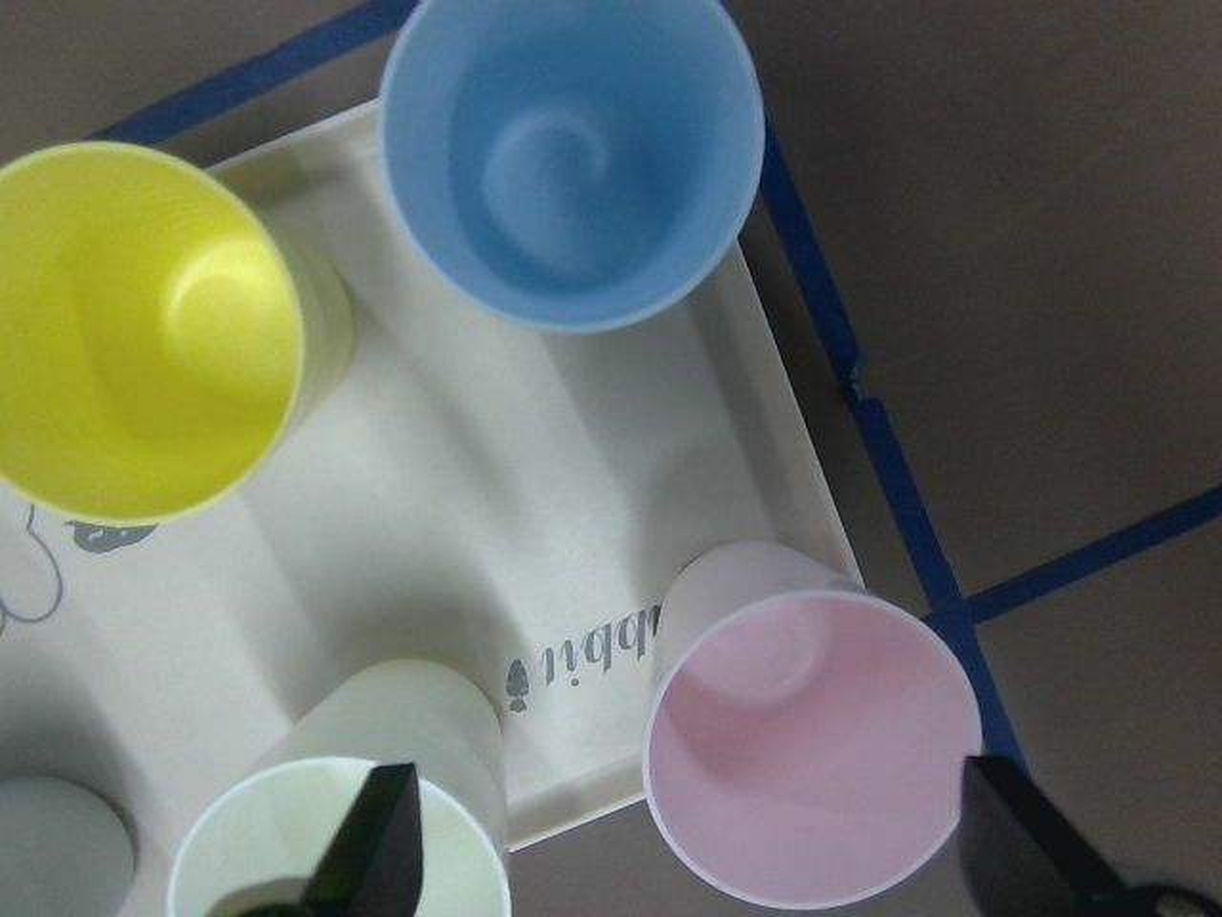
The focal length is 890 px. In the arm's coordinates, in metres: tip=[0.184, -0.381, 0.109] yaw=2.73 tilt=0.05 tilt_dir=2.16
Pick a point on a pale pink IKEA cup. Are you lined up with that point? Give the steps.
Pale pink IKEA cup: pixel (812, 730)
Going straight down, the gripper lands at: (665, 689)
Error right in the image: about 0.049 m
Error up in the image: about -0.039 m
Image right, in the arm's axes = (cos(yaw), sin(yaw)) = (cos(2.73), sin(2.73)) = (-0.916, 0.400)
Image up, in the arm's axes = (-sin(yaw), cos(yaw)) = (-0.400, -0.916)
Move = error right * image right + error up * image up = 0.049 * (-0.916, 0.400) + (-0.039) * (-0.400, -0.916) = (-0.029, 0.055) m
Target = tip + move = (0.184, -0.381) + (-0.029, 0.055) = (0.155, -0.326) m
Distance to move = sqrt((-0.029)^2 + 0.055^2) = 0.062 m
Lined up (within 0.02 m)? 0.062 >= 0.02, so no
